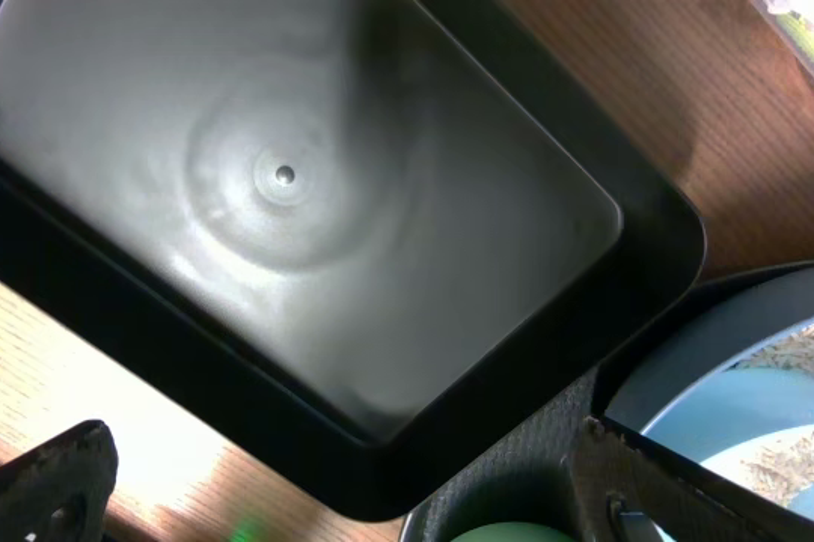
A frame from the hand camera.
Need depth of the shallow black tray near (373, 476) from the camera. The camera is 9.4 inches from the shallow black tray near (373, 476).
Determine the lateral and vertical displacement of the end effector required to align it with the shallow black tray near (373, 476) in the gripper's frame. Move 0.6 inches right and 4.8 inches down to align with the shallow black tray near (373, 476).
